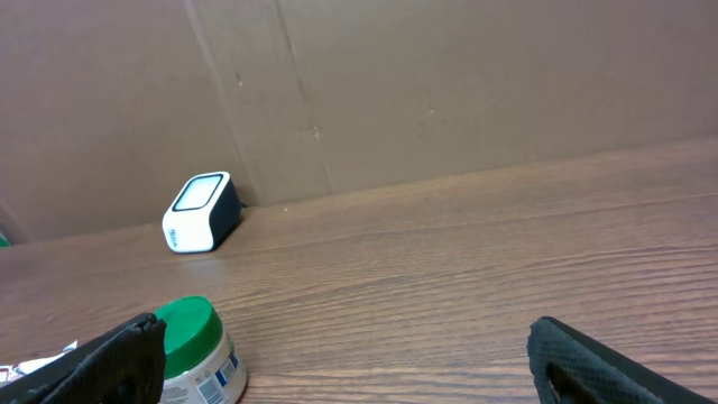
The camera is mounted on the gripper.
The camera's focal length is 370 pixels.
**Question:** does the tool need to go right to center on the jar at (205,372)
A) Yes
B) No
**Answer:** B

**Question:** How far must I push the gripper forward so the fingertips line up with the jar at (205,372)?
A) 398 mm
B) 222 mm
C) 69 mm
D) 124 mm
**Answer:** D

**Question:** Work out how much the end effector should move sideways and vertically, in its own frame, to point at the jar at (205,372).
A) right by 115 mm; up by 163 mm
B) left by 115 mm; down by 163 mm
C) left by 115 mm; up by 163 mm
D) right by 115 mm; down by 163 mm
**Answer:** B

